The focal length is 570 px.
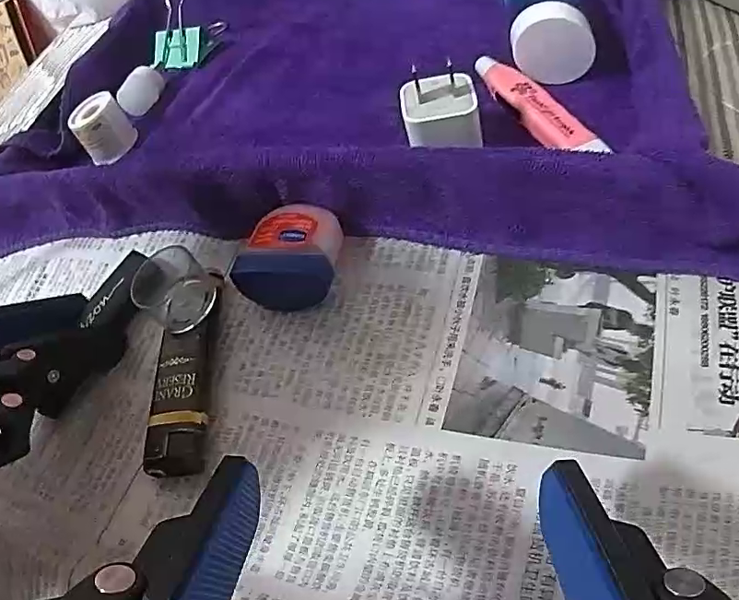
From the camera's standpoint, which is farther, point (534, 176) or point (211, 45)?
point (211, 45)

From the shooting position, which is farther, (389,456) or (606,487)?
(389,456)

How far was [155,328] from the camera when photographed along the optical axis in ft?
0.702

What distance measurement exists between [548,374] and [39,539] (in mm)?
188

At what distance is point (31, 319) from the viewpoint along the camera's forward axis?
201 mm

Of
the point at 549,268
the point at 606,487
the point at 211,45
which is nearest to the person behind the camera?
the point at 606,487

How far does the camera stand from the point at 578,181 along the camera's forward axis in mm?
158

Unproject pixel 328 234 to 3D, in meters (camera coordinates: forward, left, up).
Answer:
(0.196, 0.014, 0.023)

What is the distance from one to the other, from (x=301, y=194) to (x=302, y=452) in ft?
0.293

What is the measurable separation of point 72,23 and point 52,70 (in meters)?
0.075

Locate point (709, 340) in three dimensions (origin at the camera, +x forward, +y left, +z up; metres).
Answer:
(0.152, -0.105, -0.012)

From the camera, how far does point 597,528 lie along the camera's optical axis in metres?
0.086

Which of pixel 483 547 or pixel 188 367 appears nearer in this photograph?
pixel 483 547

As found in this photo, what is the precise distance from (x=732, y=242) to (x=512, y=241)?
0.073 m

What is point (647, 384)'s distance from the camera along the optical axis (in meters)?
0.152

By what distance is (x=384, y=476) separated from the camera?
0.159 m

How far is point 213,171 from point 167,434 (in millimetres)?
95

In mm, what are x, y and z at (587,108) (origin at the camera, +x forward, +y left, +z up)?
(214, -89, 81)

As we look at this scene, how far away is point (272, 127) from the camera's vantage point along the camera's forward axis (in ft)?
0.844

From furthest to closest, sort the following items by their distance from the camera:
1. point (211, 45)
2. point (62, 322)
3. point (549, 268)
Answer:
point (211, 45) → point (62, 322) → point (549, 268)

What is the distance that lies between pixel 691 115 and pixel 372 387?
0.138 m

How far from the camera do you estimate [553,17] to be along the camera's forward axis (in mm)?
200

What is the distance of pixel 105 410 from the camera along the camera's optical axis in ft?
0.650
